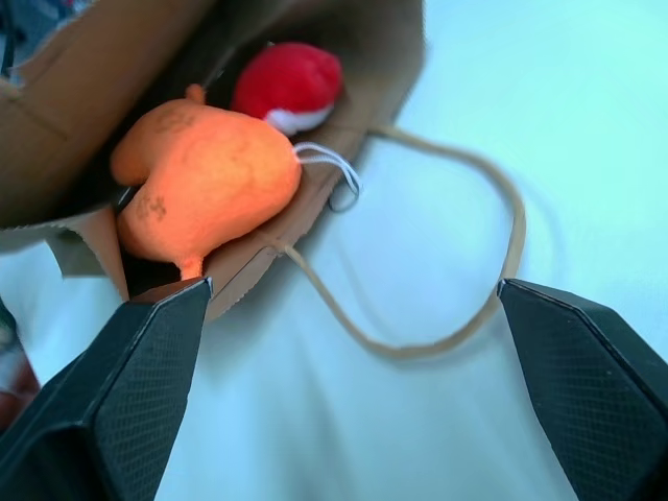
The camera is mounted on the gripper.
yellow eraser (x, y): Not in the image.
bright orange lobed plush toy position in the image: x=205, y=179
lens-to-spot at pixel x=399, y=475 distance (centimetres): 13.4
the spot at pixel x=363, y=472 depth (from camera) (centimetres): 14.1
